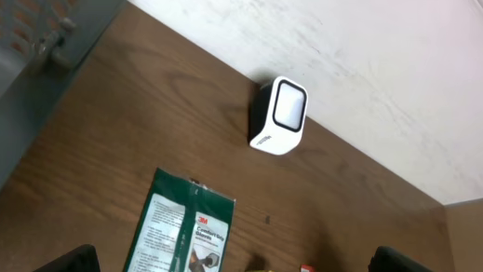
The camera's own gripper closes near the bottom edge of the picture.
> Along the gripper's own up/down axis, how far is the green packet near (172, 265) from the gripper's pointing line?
down by 9.1 in
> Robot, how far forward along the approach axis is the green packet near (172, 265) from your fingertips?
8.7 in
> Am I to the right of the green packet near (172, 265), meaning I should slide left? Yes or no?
yes
